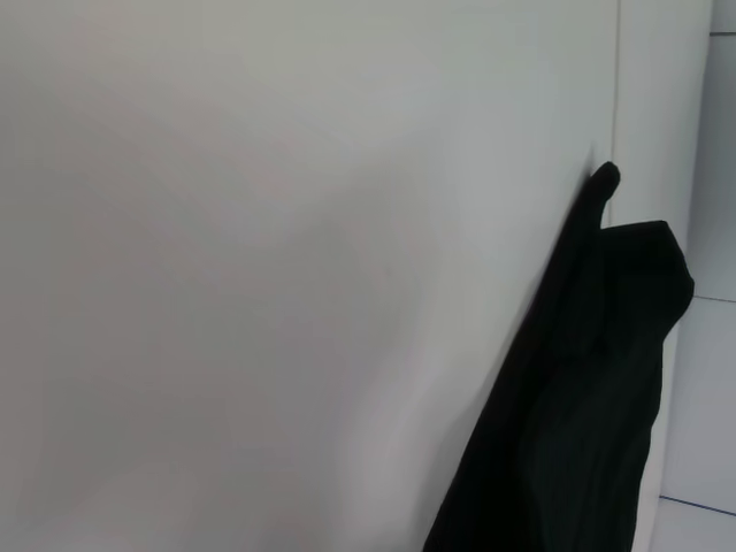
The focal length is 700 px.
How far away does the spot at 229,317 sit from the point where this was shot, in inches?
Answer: 3.9 inches from the camera.
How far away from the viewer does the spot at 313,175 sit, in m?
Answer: Roughly 0.113 metres.
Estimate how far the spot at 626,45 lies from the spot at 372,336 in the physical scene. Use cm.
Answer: It comes to 29.8 centimetres.
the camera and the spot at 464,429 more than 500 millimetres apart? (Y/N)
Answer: N.
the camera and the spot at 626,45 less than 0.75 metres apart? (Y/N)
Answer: Y.
